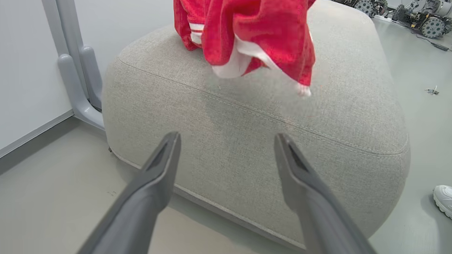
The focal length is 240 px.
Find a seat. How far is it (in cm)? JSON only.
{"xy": [250, 121], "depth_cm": 34.4}
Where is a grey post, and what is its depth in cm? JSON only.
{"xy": [71, 58], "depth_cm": 59.3}
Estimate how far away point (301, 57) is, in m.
0.22
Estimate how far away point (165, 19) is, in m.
0.90
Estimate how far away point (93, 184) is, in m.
0.57
